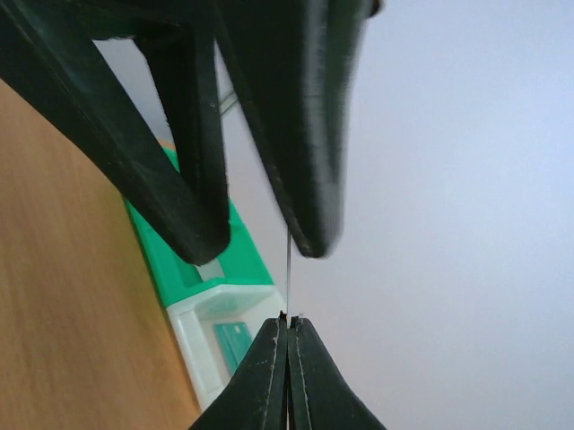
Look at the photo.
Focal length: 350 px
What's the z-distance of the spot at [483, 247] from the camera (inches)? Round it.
~23 inches
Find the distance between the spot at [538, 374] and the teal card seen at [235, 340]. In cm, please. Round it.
~46 centimeters
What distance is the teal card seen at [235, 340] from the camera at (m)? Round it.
~0.50 meters
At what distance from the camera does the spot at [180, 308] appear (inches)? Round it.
~16 inches
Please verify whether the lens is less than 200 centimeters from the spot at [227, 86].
yes
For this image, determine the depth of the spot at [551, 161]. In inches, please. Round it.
~21 inches
